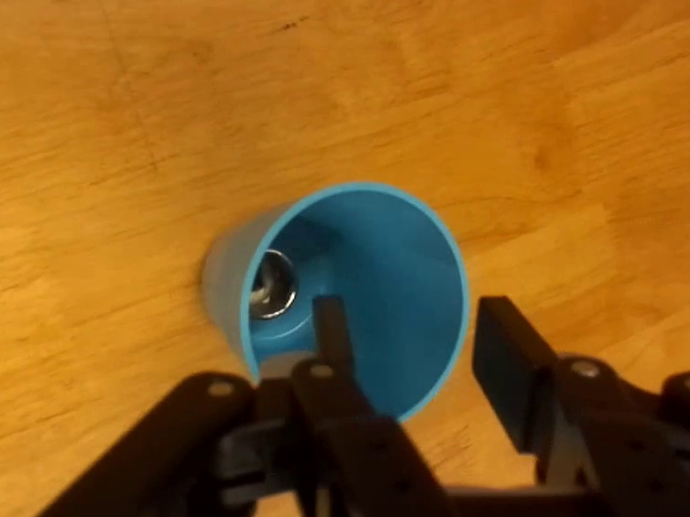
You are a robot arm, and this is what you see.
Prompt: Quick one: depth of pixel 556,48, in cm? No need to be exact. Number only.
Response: 33

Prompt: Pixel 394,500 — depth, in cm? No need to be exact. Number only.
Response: 8

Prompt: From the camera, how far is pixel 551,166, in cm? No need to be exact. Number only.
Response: 34

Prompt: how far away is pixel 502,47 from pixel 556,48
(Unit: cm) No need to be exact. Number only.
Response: 3

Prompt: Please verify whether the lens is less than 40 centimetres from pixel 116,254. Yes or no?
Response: Yes.

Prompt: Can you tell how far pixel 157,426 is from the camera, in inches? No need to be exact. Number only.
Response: 4

